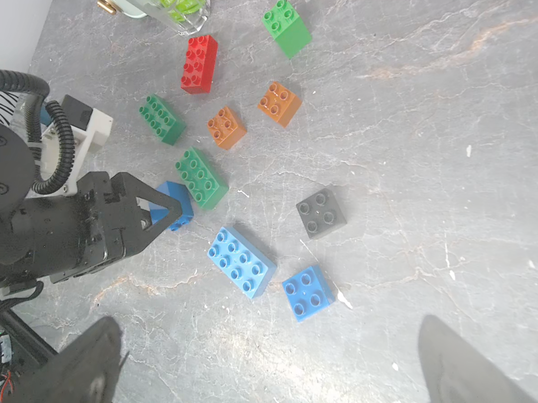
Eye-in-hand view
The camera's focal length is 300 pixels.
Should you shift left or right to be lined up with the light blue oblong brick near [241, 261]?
With respect to the fingers, the light blue oblong brick near [241, 261] is located on the left.

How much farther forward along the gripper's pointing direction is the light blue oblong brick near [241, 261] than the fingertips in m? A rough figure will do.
Measured along the approach axis, the fingertips are short of the light blue oblong brick near [241, 261] by 0.15 m.

